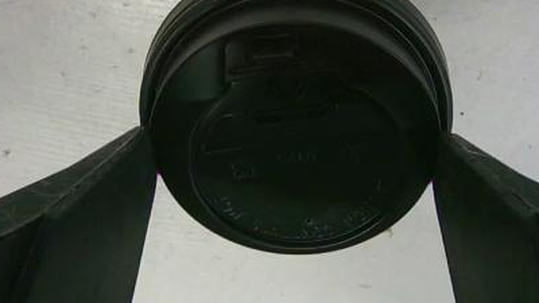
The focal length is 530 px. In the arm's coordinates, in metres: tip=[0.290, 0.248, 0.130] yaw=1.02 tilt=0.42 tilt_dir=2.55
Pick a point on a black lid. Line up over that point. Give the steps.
Black lid: pixel (294, 124)
Spot straight below the gripper: (294, 141)
Offset right in the picture ≈ 0.000 m
Offset up in the picture ≈ 0.011 m
Picture right, in the arm's axes = (cos(yaw), sin(yaw)) = (cos(1.02), sin(1.02)) = (0.523, 0.852)
Picture up, in the arm's axes = (-sin(yaw), cos(yaw)) = (-0.852, 0.523)
Move = offset right * picture right + offset up * picture up = 0.000 * (0.523, 0.852) + 0.011 * (-0.852, 0.523) = (-0.009, 0.006) m
Target = tip + move = (0.290, 0.248) + (-0.009, 0.006) = (0.281, 0.254) m
Length of the move = sqrt((-0.009)^2 + 0.006^2) = 0.011 m
Lined up to begin with (within 0.02 m)? 0.011 < 0.02, so yes
